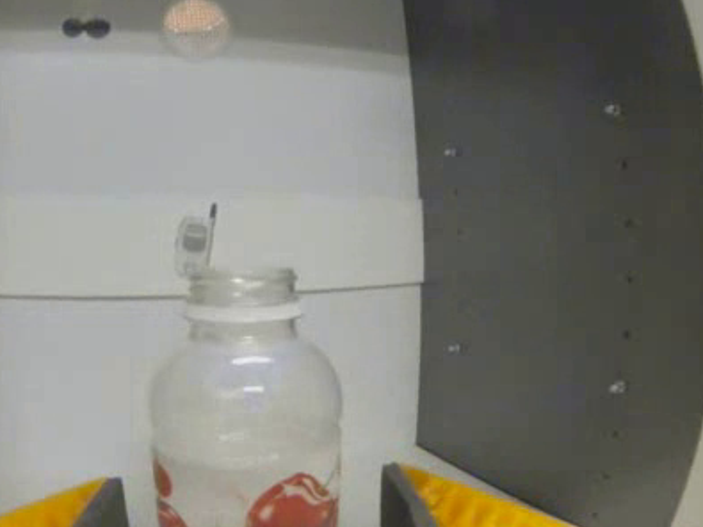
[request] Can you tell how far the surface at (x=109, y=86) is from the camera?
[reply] around 0.385 metres
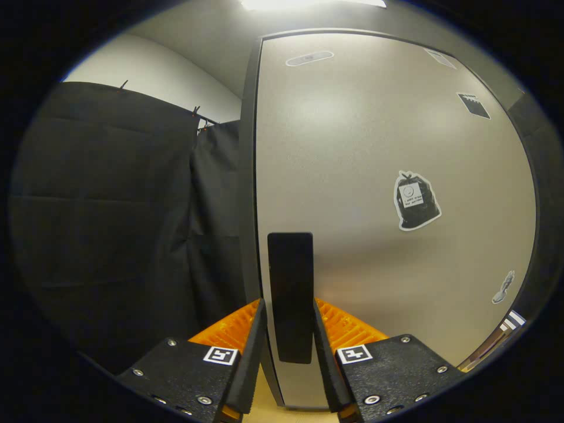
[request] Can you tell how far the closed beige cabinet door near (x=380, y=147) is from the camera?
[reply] around 0.135 metres
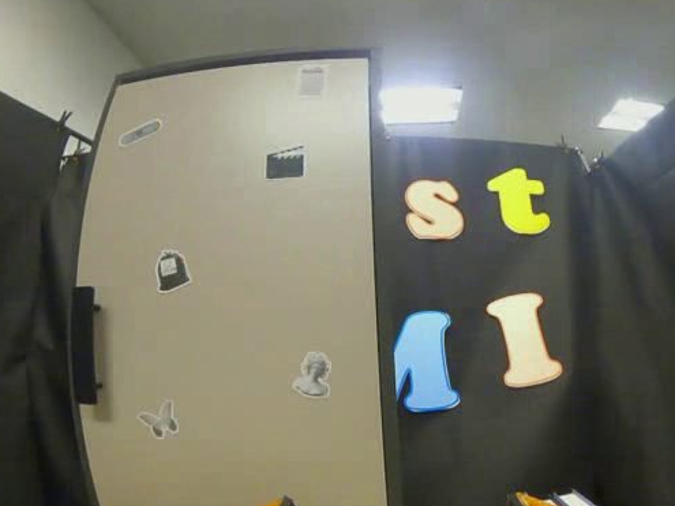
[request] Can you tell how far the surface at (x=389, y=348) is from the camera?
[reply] around 0.425 metres
